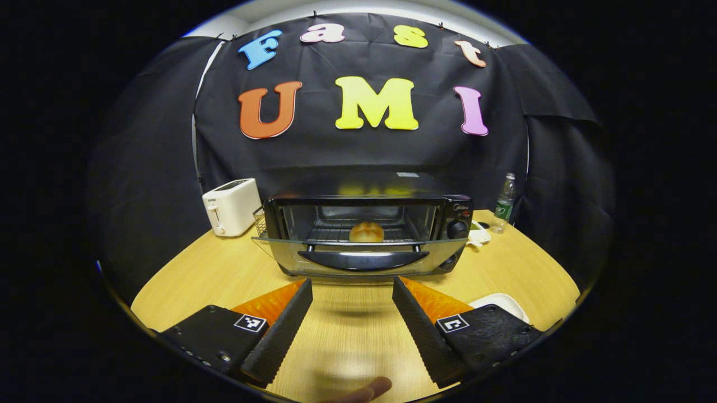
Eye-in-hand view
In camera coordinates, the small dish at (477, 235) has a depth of 0.396 m.
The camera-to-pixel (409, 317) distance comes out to 0.095 m.
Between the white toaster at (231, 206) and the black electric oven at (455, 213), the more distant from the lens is the white toaster.
